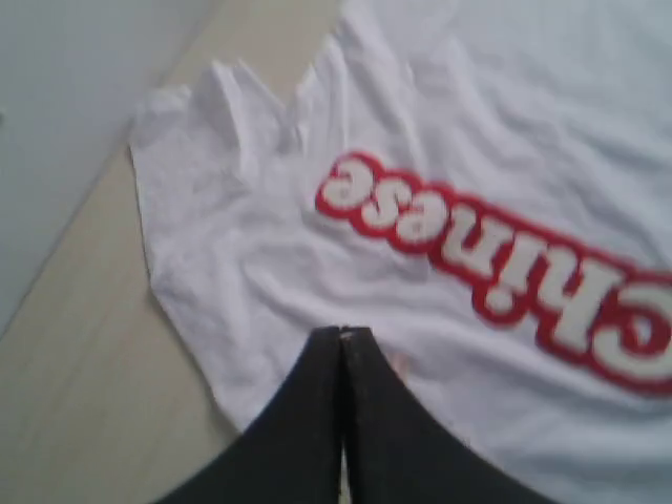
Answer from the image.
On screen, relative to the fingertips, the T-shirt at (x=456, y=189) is higher.
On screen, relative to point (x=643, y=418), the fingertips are higher.
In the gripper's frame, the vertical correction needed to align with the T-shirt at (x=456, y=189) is 4.3 centimeters down.
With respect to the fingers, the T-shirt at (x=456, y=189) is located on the right.
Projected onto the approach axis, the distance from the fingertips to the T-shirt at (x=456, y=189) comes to 29.6 centimeters.
